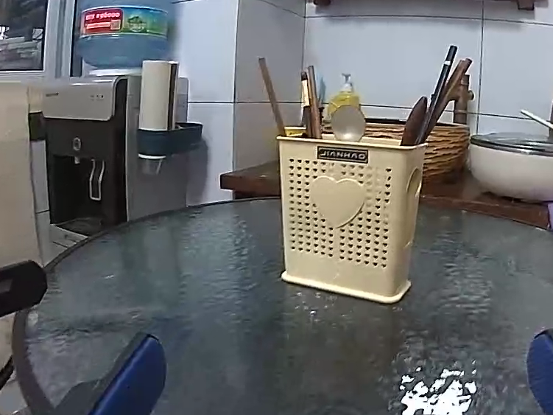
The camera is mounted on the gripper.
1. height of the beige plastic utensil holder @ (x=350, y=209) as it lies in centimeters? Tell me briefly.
It stands 15.0 centimetres high.
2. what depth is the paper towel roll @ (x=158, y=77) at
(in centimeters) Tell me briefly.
Around 97.5 centimetres.
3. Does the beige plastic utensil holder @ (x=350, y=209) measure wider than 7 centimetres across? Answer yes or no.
yes
